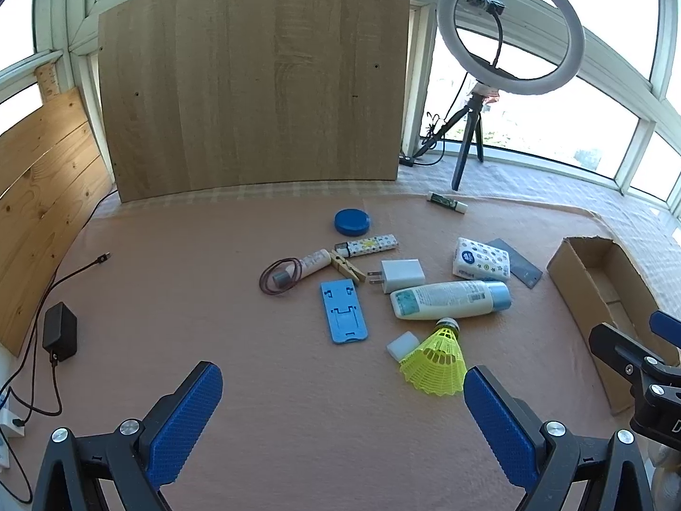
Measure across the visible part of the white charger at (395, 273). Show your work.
Actual size: about 3.6 cm
Edge pixels: (392, 260), (400, 289)
Size in pixels = sqrt((400 - 392)^2 + (289 - 260)^2) = 30 px
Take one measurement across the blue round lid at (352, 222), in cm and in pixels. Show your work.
Actual size: about 5.2 cm
Edge pixels: (333, 222), (370, 222)
Size in pixels = 370 - 333 = 37 px
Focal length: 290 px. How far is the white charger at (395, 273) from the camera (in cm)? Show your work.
Distance = focal length * actual size / size in pixels = 290 * 3.6 / 30 = 34.8 cm
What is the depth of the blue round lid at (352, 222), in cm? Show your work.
Distance = focal length * actual size / size in pixels = 290 * 5.2 / 37 = 40.8 cm
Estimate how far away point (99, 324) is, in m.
0.28
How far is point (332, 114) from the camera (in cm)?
42.4
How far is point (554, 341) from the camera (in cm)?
29.6
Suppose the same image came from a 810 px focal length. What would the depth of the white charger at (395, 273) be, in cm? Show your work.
Distance = focal length * actual size / size in pixels = 810 * 3.6 / 30 = 97.2 cm
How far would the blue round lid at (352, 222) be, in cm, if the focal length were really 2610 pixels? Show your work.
Distance = focal length * actual size / size in pixels = 2610 * 5.2 / 37 = 366.8 cm
